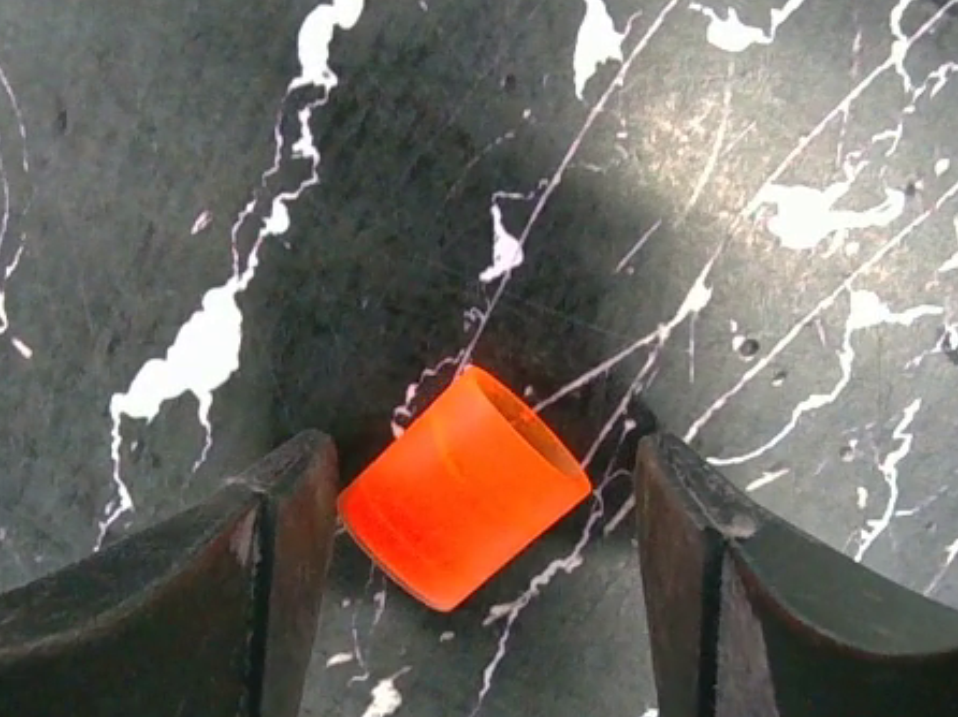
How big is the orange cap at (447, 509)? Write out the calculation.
Real span: about 3.2 cm
Edge pixels: (387, 571), (537, 420)
Apparent span = sqrt((537 - 387)^2 + (571 - 420)^2) = 213 px
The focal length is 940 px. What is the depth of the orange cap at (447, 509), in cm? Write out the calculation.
Distance = focal length * real span / apparent span = 940 * 3.2 / 213 = 14.1 cm
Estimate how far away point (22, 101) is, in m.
0.140
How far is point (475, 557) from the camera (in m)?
0.138
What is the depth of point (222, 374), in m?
0.150
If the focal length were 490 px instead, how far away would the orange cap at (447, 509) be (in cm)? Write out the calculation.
Distance = focal length * real span / apparent span = 490 * 3.2 / 213 = 7.4 cm
